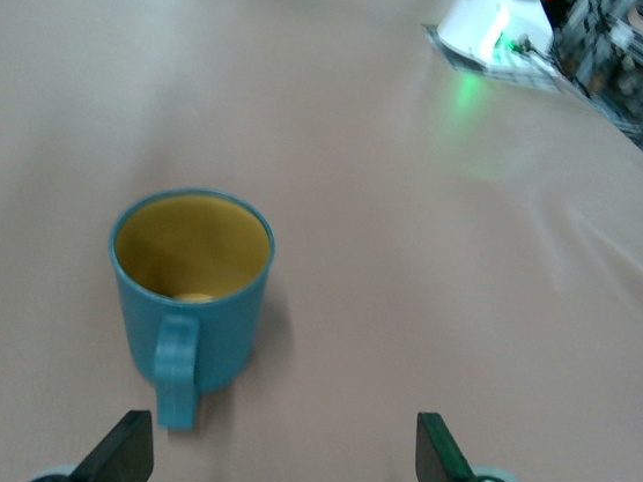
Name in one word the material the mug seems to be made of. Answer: Ceramic
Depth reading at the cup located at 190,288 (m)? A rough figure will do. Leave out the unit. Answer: 0.30
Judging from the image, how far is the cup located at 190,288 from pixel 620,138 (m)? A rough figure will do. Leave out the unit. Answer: 0.74
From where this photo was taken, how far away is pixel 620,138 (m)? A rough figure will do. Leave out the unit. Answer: 0.72
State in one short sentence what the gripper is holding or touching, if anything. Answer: The gripper isn't holding or touching anything.
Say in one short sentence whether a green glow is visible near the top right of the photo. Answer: Yes, there is a green glow near the top right.
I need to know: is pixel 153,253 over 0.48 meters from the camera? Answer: no
